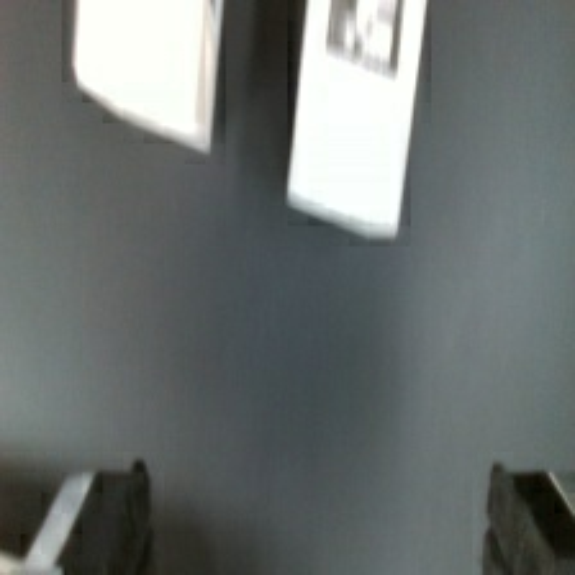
pixel of the black table: x=283, y=334
range the spot at x=396, y=494 to the spot at x=350, y=373: 30 mm
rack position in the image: Not in the image
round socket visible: No
